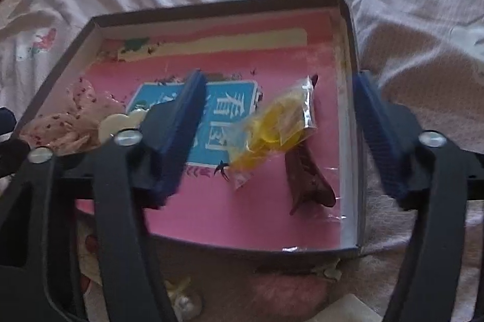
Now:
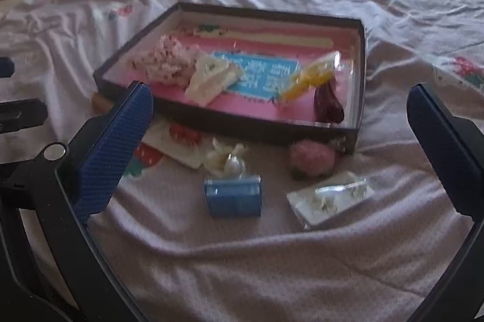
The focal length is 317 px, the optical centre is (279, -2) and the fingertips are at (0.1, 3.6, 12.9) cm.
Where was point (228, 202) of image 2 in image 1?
out of view
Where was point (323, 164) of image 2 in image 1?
[305, 307]
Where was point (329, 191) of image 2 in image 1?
out of view
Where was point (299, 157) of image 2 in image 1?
[263, 306]
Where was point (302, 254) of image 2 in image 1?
out of view
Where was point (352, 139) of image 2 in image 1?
[350, 259]
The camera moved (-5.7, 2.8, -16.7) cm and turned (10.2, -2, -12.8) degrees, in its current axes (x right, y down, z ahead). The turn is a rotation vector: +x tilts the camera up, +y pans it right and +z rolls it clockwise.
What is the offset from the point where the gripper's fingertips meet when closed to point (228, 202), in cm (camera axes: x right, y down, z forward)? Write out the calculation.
Match in image 1: out of view, so can't triangulate
Estimated depth ≈ 19.9 cm
Right of the camera ≈ -3.8 cm
Down from the camera ≈ 15.3 cm
From the fingertips = (right, down, depth) - fingertips = (-3.8, 15.3, 19.9) - (0.1, 3.6, 12.9) = (-3.9, 11.7, 7.0) cm
Between the fingers? no
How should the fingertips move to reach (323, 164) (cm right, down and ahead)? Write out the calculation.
Match in image 1: (305, 307)
Lens distortion: too large to triangulate
Estimated depth ≈ 23.7 cm
Right of the camera ≈ 3.7 cm
Down from the camera ≈ 13.9 cm
From the fingertips = (right, down, depth) - fingertips = (3.7, 13.9, 23.7) - (0.1, 3.6, 12.9) = (3.6, 10.3, 10.8) cm
Between the fingers? no
